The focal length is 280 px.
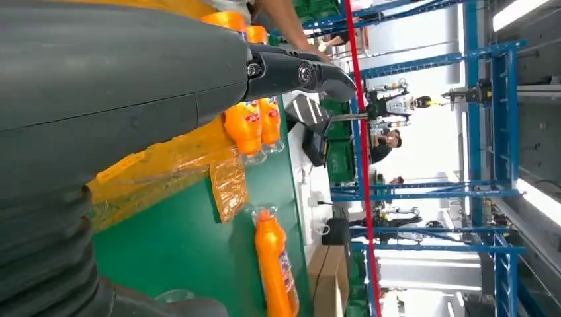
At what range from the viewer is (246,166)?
65.2cm

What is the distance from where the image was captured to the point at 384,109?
3433 mm

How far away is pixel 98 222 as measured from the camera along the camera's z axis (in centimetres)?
31.4
